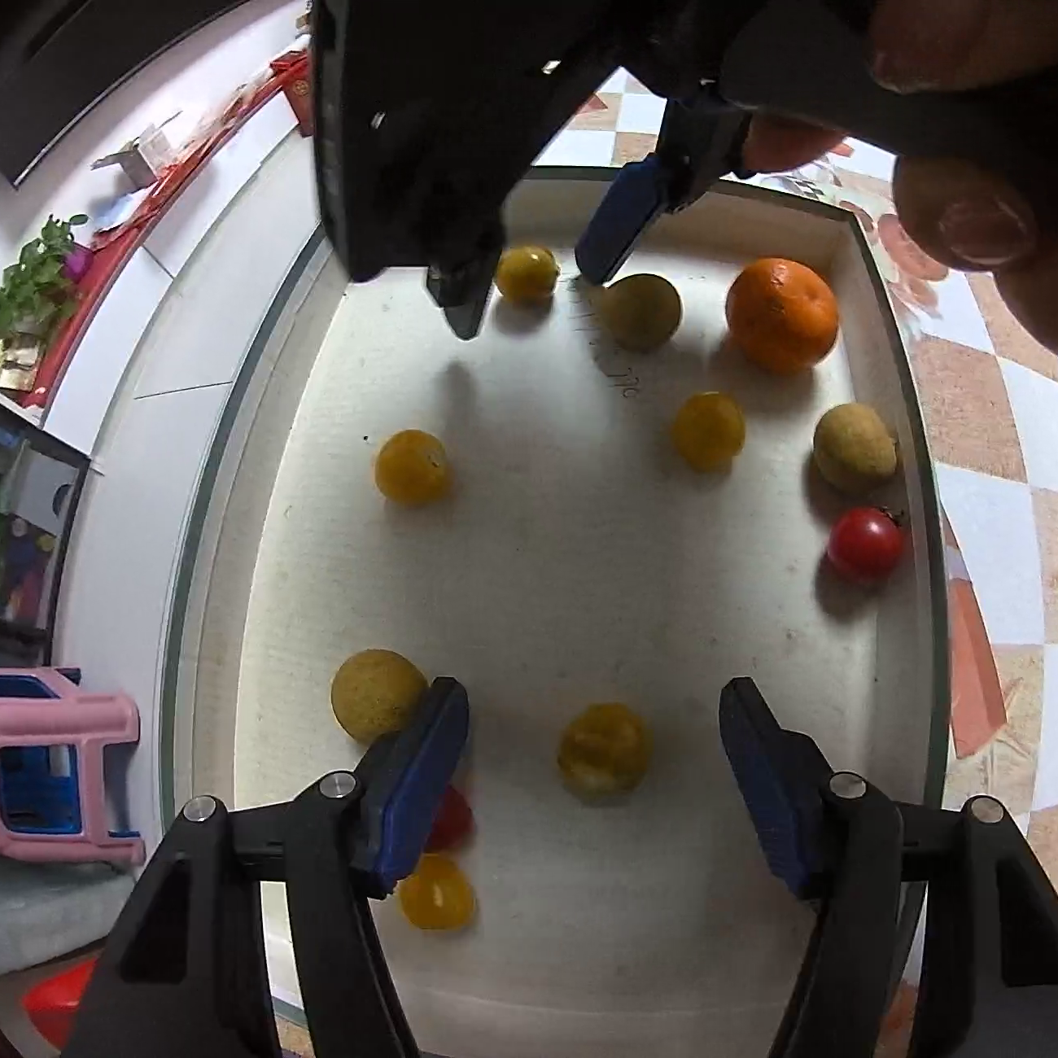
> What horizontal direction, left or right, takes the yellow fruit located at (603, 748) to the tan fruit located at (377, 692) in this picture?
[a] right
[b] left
b
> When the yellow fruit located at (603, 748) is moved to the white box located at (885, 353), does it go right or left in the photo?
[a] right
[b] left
a
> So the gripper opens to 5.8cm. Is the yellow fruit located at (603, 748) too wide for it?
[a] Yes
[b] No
b
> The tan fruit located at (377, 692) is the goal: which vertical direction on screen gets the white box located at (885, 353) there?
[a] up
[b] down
b
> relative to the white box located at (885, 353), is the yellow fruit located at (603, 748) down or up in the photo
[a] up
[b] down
b
